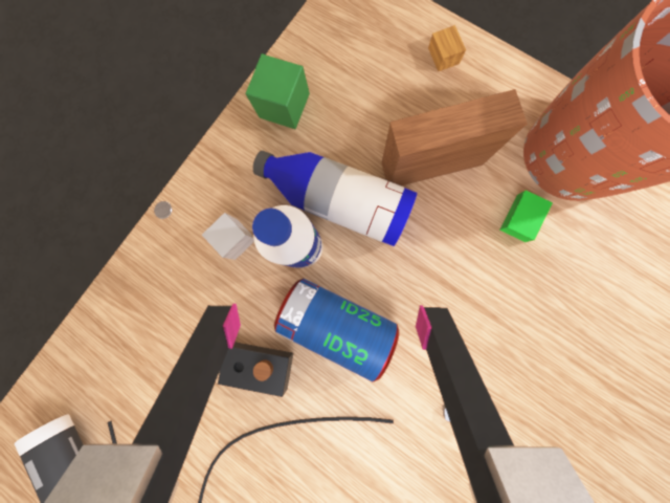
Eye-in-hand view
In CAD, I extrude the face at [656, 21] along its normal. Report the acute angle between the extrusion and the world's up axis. 90°
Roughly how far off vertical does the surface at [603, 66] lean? 1°
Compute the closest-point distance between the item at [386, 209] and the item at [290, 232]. 1 cm
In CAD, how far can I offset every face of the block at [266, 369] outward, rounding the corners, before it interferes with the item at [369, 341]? 2 cm
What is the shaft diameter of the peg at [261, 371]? 2 cm
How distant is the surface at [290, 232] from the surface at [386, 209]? 11 cm
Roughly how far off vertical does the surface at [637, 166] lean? 1°
